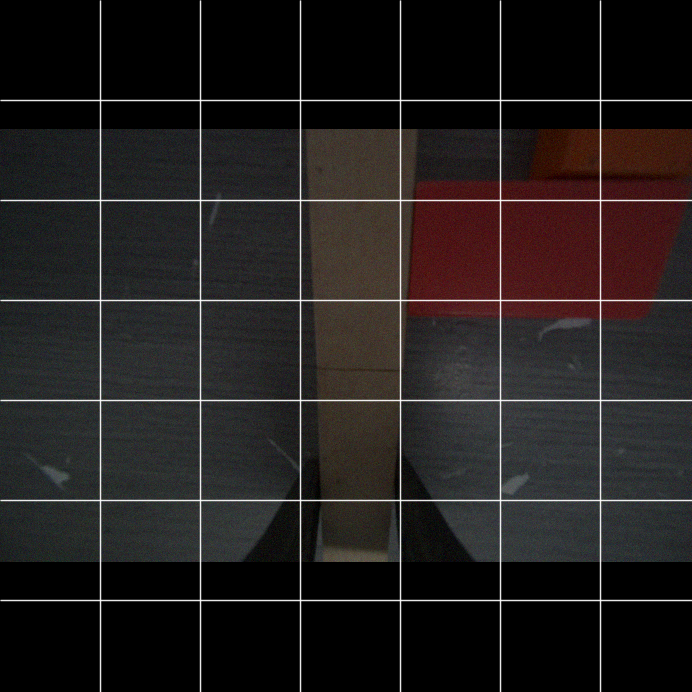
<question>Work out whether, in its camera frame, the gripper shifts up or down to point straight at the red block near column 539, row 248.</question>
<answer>up</answer>
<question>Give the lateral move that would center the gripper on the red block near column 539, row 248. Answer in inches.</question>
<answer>right 1.6</answer>
